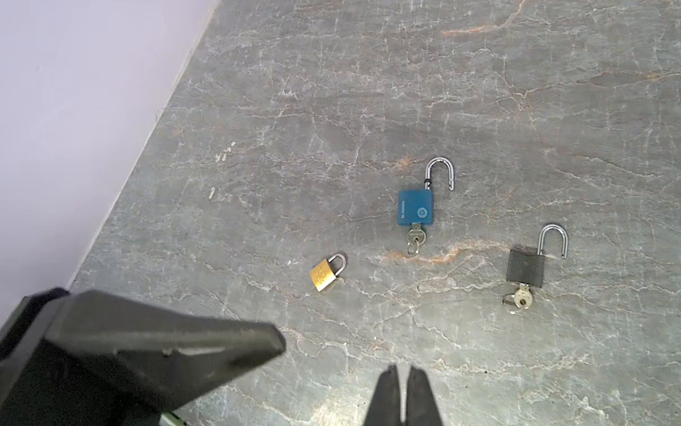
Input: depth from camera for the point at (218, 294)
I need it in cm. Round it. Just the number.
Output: 50
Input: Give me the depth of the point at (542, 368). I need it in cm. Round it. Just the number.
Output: 32
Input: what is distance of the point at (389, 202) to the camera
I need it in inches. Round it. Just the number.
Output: 17
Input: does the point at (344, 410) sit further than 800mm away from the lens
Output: no
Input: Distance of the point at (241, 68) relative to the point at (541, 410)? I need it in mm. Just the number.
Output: 556
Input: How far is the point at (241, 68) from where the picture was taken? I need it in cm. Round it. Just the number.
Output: 58
